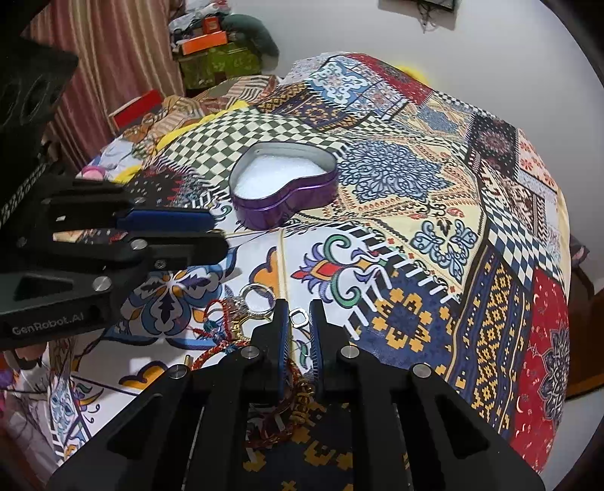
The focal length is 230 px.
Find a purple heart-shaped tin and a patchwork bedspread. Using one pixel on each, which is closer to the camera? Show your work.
Purple heart-shaped tin: pixel (313, 191), depth ≈ 19.4 cm
Patchwork bedspread: pixel (437, 254), depth ≈ 14.4 cm
Compare the depths: 14.4 < 19.4
Closer to the camera: patchwork bedspread
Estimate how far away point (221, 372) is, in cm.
6.7
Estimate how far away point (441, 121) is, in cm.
42.8
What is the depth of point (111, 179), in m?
0.511
